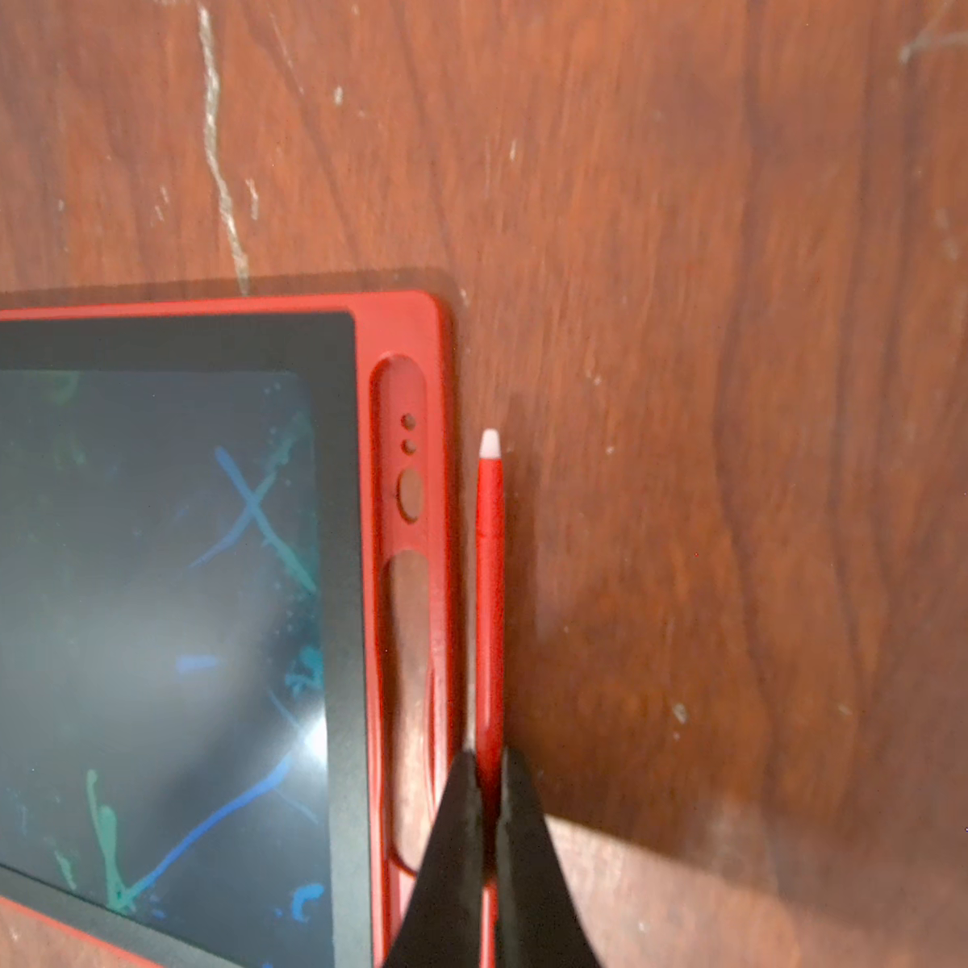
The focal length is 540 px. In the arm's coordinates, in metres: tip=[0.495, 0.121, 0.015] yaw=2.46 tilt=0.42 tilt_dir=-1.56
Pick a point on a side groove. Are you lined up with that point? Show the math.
Side groove: pixel (409, 670)
Spot straight below the gripper: (499, 788)
Error right in the picture ≈ -0.017 m
Error up in the picture ≈ 0.019 m
Picture right, in the arm's axes = (cos(yaw), sin(yaw)) = (cos(2.46), sin(2.46)) = (-0.777, 0.630)
Picture up, in the arm's axes = (-sin(yaw), cos(yaw)) = (-0.630, -0.777)
Move = error right · picture right + error up · picture up = -0.017 · (-0.777, 0.630) + 0.019 · (-0.630, -0.777) = (0.001, -0.025) m
Goal = tip + move = (0.495, 0.121) + (0.001, -0.025) = (0.496, 0.096) m
Length of the move = √(0.001² + (-0.025)²) = 0.025 m
Lined up (within 0.02 m)? 0.025 ≥ 0.02, so no
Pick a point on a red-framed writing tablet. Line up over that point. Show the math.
Red-framed writing tablet: pixel (55, 586)
Spot straight below the gripper: (499, 788)
Error right in the picture ≈ -0.102 m
Error up in the picture ≈ 0.024 m
Picture right, in the arm's axes = (cos(yaw), sin(yaw)) = (cos(2.46), sin(2.46)) = (-0.777, 0.630)
Picture up, in the arm's axes = (-sin(yaw), cos(yaw)) = (-0.630, -0.777)
Move = error right · picture right + error up · picture up = -0.102 · (-0.777, 0.630) + 0.024 · (-0.630, -0.777) = (0.064, -0.083) m
Goal = tip + move = (0.495, 0.121) + (0.064, -0.083) = (0.559, 0.038) m
Length of the move = √(0.064² + (-0.083)²) = 0.105 m
Lined up before moving (within 0.02 m)? 0.105 ≥ 0.02, so no
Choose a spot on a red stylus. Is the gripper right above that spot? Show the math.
Red stylus: pixel (490, 604)
Spot straight below the gripper: (499, 788)
Error right in the picture ≈ 0.000 m
Error up in the picture ≈ 0.033 m
Picture right, in the arm's axes = (cos(yaw), sin(yaw)) = (cos(2.46), sin(2.46)) = (-0.777, 0.630)
Picture up, in the arm's axes = (-sin(yaw), cos(yaw)) = (-0.630, -0.777)
Move = error right · picture right + error up · picture up = 0.000 · (-0.777, 0.630) + 0.033 · (-0.630, -0.777) = (-0.021, -0.026) m
Goal = tip + move = (0.495, 0.121) + (-0.021, -0.026) = (0.474, 0.095) m
Length of the move = √((-0.021)² + (-0.026)²) = 0.033 m
Lined up (within 0.02 m)? 0.033 ≥ 0.02, so no
